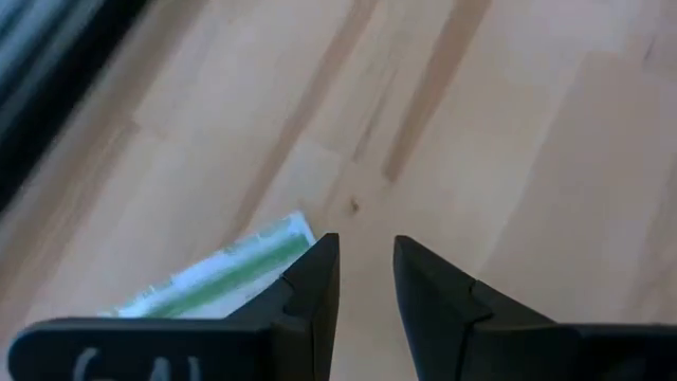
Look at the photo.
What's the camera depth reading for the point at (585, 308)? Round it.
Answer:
approximately 11 centimeters
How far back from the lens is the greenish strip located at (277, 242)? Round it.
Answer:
approximately 13 centimeters
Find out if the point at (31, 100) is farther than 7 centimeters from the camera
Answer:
yes
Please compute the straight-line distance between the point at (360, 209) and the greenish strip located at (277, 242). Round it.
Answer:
approximately 3 centimeters
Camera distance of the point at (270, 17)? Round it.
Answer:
approximately 14 centimeters
